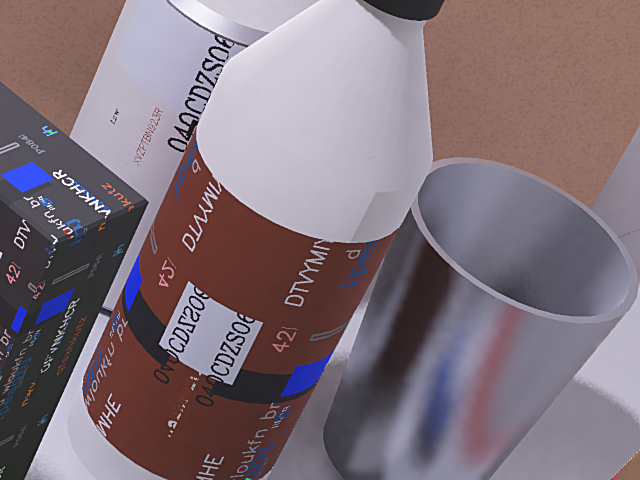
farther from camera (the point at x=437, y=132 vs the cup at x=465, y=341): the point at x=437, y=132
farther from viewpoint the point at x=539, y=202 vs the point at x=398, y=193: the point at x=539, y=202
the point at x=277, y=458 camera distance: 74 centimetres
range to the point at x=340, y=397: 78 centimetres
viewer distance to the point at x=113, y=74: 76 centimetres
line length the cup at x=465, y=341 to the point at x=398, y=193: 8 centimetres
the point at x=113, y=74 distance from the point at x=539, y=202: 15 centimetres
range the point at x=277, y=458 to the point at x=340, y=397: 4 centimetres
